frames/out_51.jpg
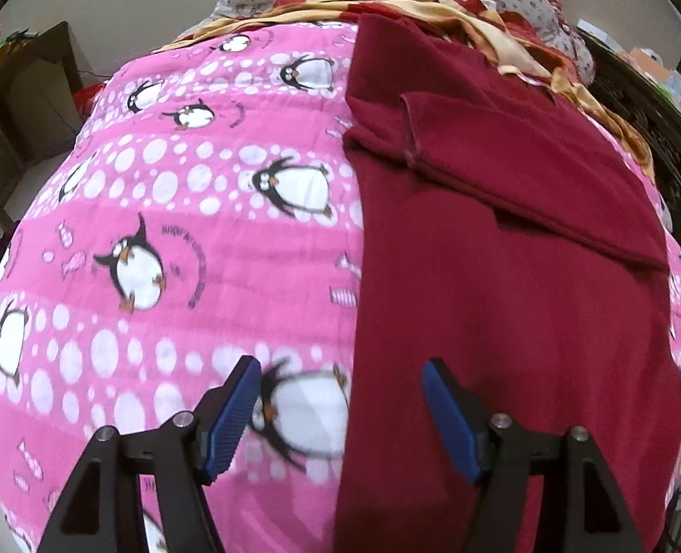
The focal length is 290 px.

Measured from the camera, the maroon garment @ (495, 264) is 6.1 inches away.
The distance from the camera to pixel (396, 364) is 5.1 inches.
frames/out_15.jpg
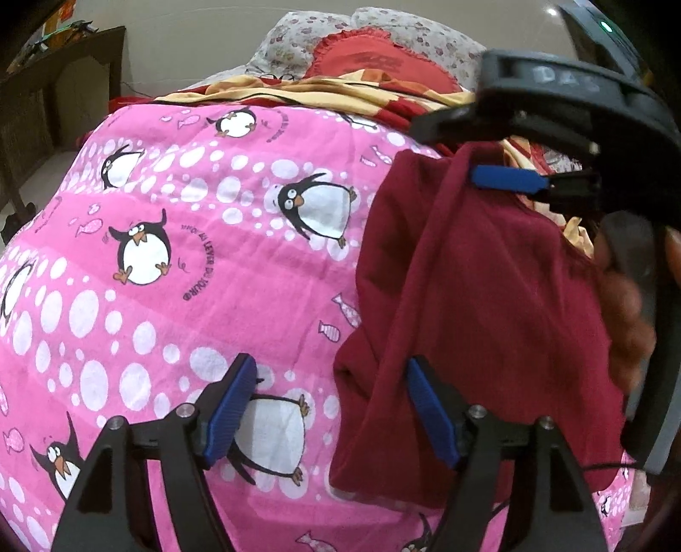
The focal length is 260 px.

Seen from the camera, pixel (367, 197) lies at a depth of 6.8 inches.
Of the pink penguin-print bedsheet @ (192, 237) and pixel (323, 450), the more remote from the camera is the pink penguin-print bedsheet @ (192, 237).
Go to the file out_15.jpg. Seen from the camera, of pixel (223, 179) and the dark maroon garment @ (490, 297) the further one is pixel (223, 179).
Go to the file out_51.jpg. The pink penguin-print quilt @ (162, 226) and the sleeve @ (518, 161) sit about 10.0 inches from each other.
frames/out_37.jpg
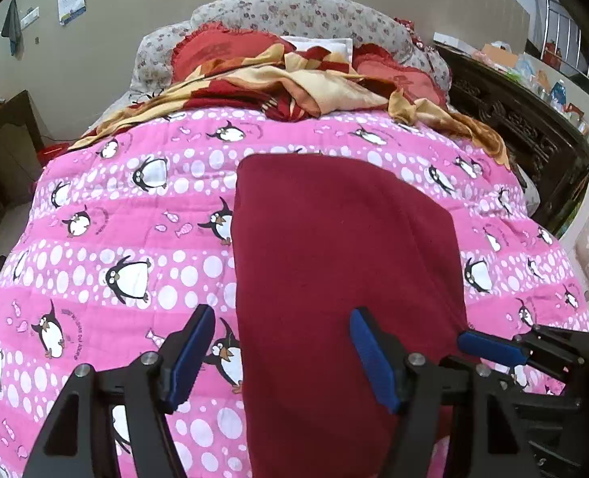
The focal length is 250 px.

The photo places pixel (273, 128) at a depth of 12.1 inches.
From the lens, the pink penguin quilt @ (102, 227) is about 8.6 inches away.
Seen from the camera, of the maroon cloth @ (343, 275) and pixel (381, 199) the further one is pixel (381, 199).
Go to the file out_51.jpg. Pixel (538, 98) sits 9.0 inches from the camera.
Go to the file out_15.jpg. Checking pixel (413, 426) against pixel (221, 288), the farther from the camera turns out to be pixel (221, 288).
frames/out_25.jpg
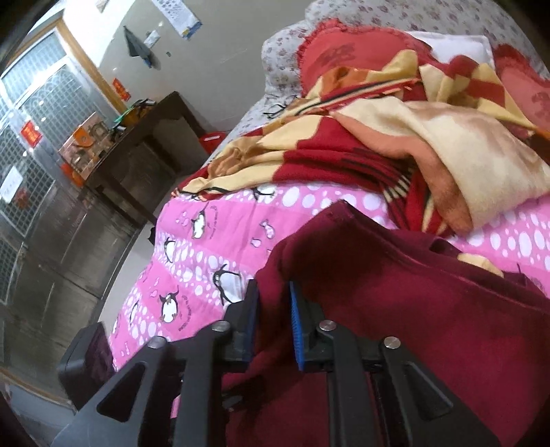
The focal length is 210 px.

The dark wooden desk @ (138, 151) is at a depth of 69.2 inches.
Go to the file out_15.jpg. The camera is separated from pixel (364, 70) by 15.0 inches.
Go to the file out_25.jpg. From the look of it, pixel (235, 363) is 2.6 inches from the camera.
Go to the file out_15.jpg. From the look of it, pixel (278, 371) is 4.9 inches from the camera.
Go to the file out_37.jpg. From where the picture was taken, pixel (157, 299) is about 7.6 inches away.
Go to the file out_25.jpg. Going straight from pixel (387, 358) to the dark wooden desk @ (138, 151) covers 95.0 inches.
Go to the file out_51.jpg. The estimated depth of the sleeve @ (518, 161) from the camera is 7.3 inches.
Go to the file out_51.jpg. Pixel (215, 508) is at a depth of 3.6 inches.
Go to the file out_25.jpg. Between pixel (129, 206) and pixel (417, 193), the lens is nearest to pixel (417, 193).
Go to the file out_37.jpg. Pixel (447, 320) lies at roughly 5.7 inches from the camera.
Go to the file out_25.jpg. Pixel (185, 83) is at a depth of 44.9 inches.
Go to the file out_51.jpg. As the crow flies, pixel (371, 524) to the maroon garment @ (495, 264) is 6.1 inches.
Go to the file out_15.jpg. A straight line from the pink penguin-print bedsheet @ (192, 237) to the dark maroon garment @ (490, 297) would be 6.6 inches long.
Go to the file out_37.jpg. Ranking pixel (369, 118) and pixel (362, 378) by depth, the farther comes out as pixel (369, 118).
